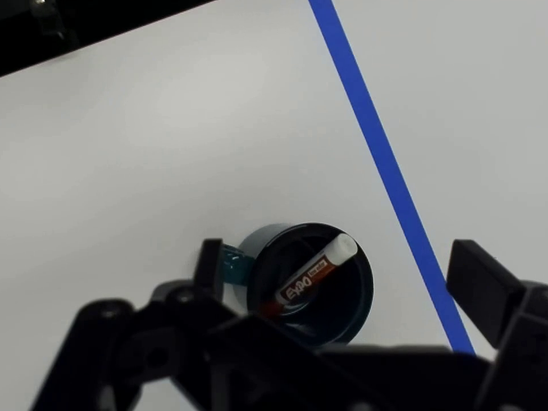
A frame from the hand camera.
greater camera distance (the marker @ (313, 273), pixel (249, 370)) = The marker @ (313, 273)
estimated depth of pixel (344, 202) = 42.6 cm
pixel (350, 21) observed depth = 41.6 cm
